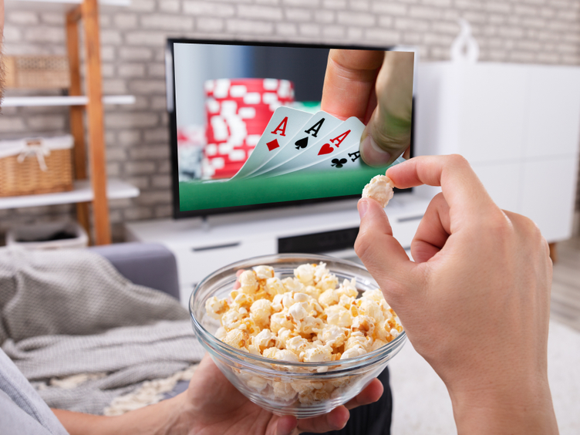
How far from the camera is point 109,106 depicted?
8.66ft

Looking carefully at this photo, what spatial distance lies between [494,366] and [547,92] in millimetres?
3570

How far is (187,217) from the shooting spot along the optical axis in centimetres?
267

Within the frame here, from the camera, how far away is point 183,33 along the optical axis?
274 centimetres

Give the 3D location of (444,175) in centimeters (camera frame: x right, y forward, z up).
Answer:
(15, 50, 4)

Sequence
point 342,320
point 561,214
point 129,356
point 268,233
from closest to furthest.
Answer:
point 342,320 < point 129,356 < point 268,233 < point 561,214

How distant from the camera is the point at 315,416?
2.31ft

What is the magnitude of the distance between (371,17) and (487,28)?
112cm

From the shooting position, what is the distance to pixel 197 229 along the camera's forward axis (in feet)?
8.61

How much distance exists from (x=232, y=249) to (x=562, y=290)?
2.11 m

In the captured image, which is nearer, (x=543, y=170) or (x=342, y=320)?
(x=342, y=320)

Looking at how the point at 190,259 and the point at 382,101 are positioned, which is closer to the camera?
the point at 382,101

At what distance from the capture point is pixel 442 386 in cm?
210

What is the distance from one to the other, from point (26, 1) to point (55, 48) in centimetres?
38

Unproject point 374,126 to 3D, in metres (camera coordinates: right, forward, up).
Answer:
(0.07, 0.45, 0.08)

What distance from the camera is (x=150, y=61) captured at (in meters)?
2.69

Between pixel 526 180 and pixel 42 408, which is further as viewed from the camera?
pixel 526 180

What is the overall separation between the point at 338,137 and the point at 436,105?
3.05 m

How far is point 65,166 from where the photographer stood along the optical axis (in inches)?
88.1

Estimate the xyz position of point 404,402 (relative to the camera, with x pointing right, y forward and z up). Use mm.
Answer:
(443, 2021, -719)

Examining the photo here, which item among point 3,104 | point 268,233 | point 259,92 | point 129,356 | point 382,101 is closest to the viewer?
point 382,101

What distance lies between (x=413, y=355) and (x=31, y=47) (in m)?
2.28

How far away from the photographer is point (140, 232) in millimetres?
2587
